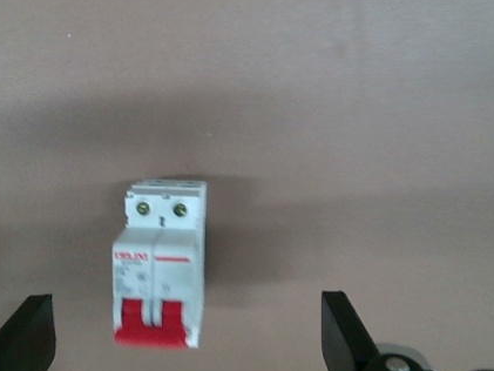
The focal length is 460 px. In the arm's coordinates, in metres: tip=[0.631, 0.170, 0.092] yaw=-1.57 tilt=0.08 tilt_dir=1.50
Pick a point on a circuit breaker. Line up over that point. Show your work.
Circuit breaker: at (158, 251)
Where the gripper would land: (199, 260)
Gap right in the picture ≈ -0.017 m
Gap up in the picture ≈ 0.005 m
Picture right, in the arm's axes = (cos(yaw), sin(yaw)) = (cos(-1.57), sin(-1.57)) = (0.001, -1.000)
Picture up, in the arm's axes = (-sin(yaw), cos(yaw)) = (1.000, 0.001)
Move = gap right × picture right + gap up × picture up = -0.017 × (0.001, -1.000) + 0.005 × (1.000, 0.001) = (0.005, 0.017) m
Goal = tip + move = (0.631, 0.170) + (0.005, 0.017) = (0.636, 0.187) m
Distance to move = √(0.005² + 0.017²) = 0.018 m
Lined up before the move (within 0.02 m)? 0.018 < 0.02, so yes
